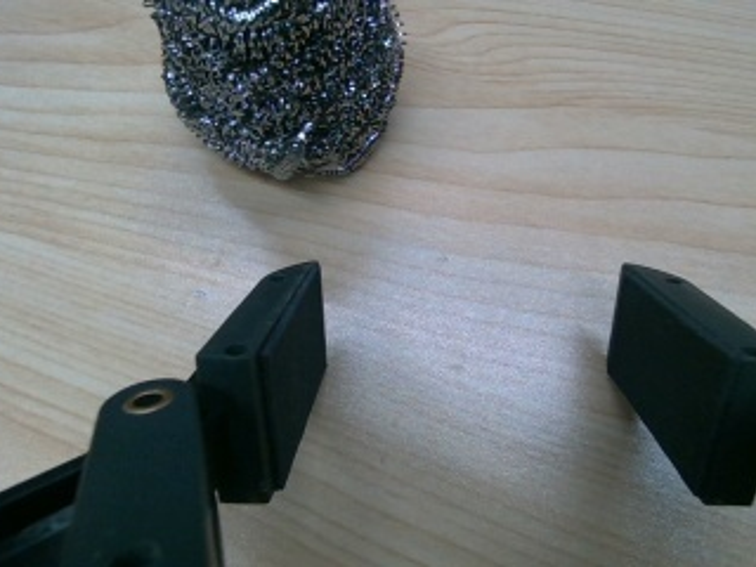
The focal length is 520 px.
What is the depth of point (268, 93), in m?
0.103
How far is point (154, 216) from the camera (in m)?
0.127
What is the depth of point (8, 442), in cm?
10.1
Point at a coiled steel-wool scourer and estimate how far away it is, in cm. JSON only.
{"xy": [282, 67], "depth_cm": 9.9}
